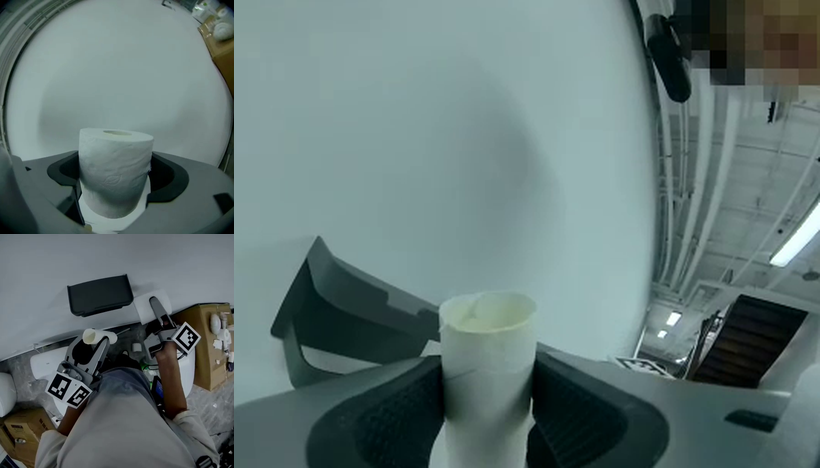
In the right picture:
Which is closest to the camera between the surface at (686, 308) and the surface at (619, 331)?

Should be the surface at (619, 331).

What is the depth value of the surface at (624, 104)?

Somewhere near 0.805 m.

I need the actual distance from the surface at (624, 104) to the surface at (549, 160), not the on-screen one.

Just about 0.624 m.

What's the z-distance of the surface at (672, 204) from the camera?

Somewhere near 1.835 m.

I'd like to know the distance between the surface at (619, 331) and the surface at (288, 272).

About 1.866 m apart.

